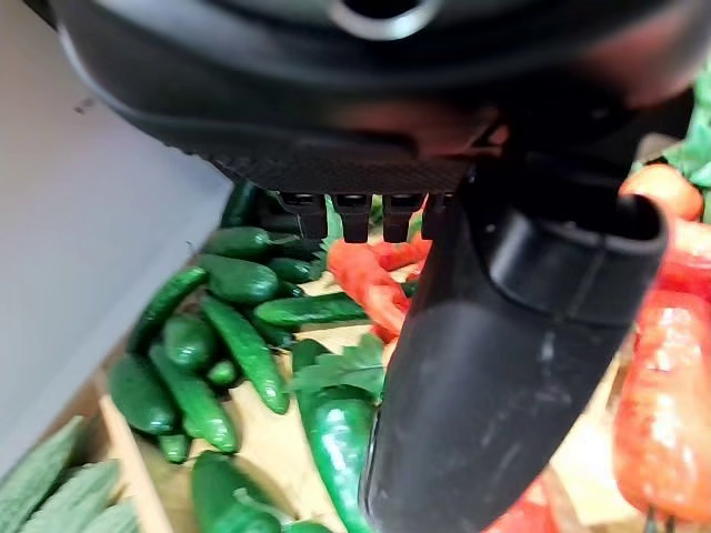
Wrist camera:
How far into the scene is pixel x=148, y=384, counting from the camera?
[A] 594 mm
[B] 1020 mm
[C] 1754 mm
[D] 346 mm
D
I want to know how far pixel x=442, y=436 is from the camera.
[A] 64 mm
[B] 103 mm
A
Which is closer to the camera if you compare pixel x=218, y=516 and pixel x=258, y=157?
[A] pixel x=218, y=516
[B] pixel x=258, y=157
B
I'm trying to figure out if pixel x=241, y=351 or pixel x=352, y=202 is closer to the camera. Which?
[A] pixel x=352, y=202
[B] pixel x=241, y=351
A
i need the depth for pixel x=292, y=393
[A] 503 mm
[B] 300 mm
B
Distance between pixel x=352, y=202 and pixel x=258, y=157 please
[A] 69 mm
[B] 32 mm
A
